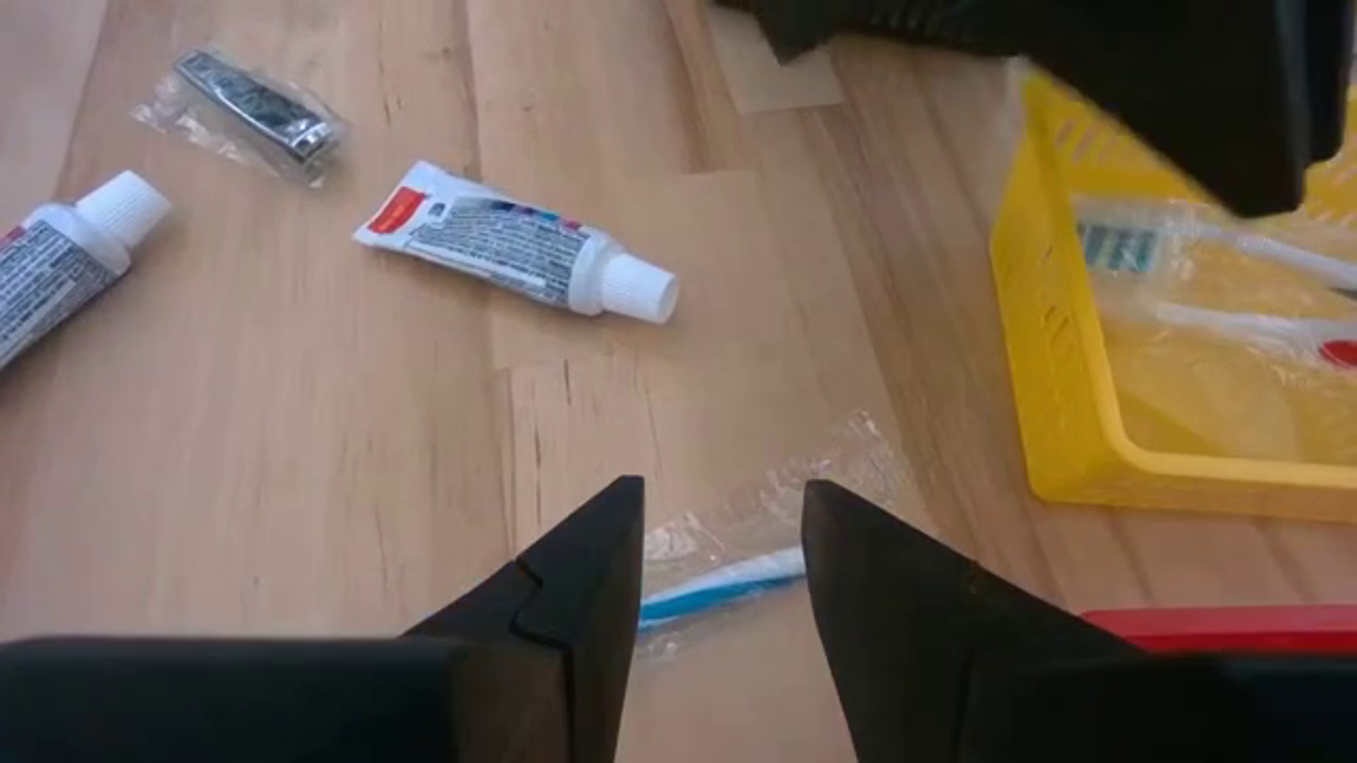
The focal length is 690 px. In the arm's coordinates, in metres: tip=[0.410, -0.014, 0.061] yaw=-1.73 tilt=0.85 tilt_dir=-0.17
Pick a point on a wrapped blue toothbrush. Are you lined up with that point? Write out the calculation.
Wrapped blue toothbrush: at (721, 577)
Spot straight below the gripper: (713, 585)
Offset right in the image ≈ 0.002 m
Offset up in the image ≈ 0.001 m
Image right, in the arm's axes = (cos(yaw), sin(yaw)) = (cos(-1.73), sin(-1.73)) = (-0.159, -0.987)
Image up, in the arm's axes = (-sin(yaw), cos(yaw)) = (0.987, -0.159)
Move = offset right * image right + offset up * image up = 0.002 * (-0.159, -0.987) + 0.001 * (0.987, -0.159) = (0.001, -0.002) m
Goal = tip + move = (0.410, -0.014) + (0.001, -0.002) = (0.411, -0.016) m
Distance to move = sqrt(0.001^2 + (-0.002)^2) = 0.002 m
Lined up (within 0.02 m)? 0.002 < 0.02, so yes
